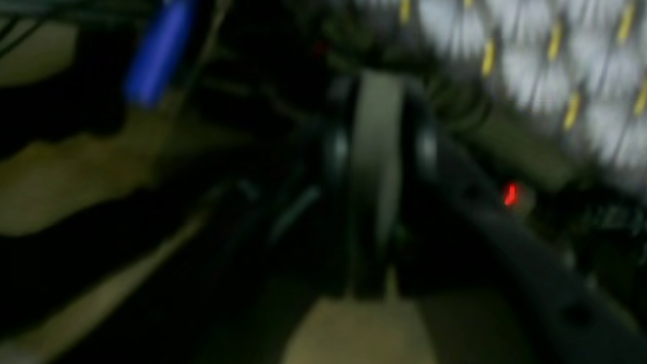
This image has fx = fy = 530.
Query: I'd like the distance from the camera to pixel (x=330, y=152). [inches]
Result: 3.7 inches
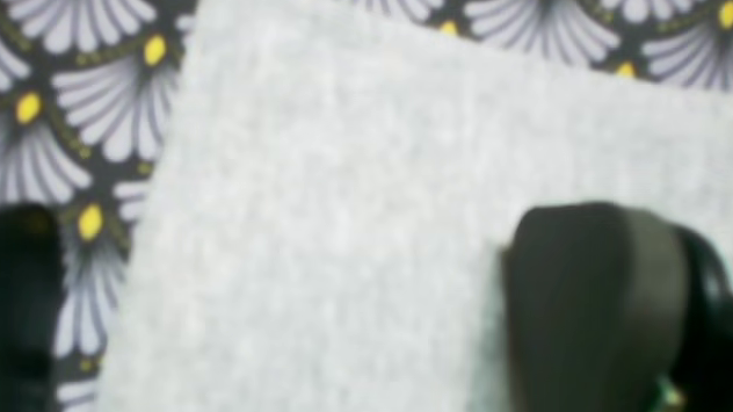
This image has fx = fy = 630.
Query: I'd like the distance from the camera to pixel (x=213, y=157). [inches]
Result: 4.6 inches
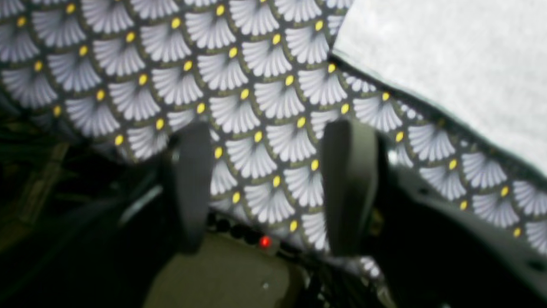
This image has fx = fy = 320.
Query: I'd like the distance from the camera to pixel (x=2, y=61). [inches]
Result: 7.4 inches
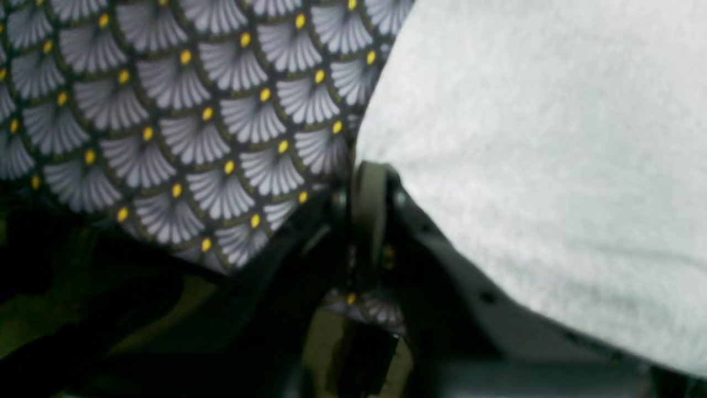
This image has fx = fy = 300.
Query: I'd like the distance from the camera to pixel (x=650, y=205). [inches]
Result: 6.0 inches
